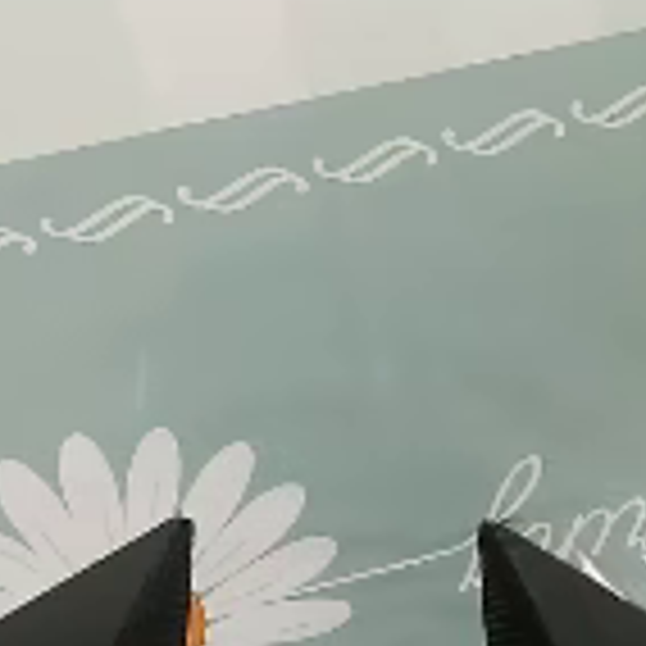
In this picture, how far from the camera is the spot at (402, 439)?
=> About 0.310 metres.
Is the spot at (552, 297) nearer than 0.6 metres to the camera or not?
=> Yes.
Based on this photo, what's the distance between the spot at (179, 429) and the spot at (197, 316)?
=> 0.032 metres
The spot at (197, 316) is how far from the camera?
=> Roughly 0.291 metres from the viewpoint.
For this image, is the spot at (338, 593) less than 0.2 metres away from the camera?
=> No.
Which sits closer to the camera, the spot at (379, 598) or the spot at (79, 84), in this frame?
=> It looks like the spot at (79, 84) is nearer.
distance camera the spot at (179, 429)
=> About 0.298 metres from the camera.
